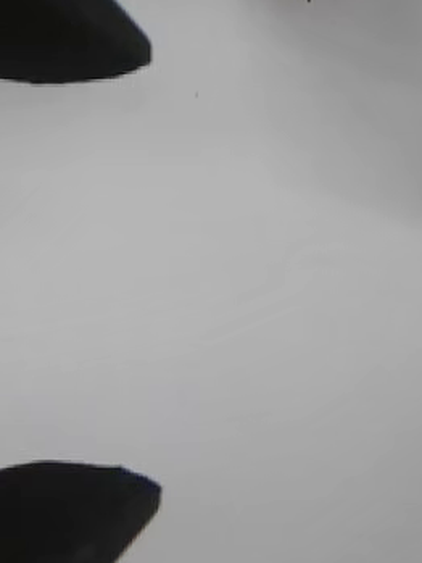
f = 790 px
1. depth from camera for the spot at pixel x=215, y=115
403 mm
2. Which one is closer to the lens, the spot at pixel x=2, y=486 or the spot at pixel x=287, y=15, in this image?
the spot at pixel x=2, y=486
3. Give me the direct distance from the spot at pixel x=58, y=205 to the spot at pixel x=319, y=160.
155 mm
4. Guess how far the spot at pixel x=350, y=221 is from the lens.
449 mm
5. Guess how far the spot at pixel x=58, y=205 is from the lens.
359 mm
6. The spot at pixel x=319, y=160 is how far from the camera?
438 mm
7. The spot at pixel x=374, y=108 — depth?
461 mm
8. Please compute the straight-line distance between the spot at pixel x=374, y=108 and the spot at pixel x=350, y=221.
70 mm
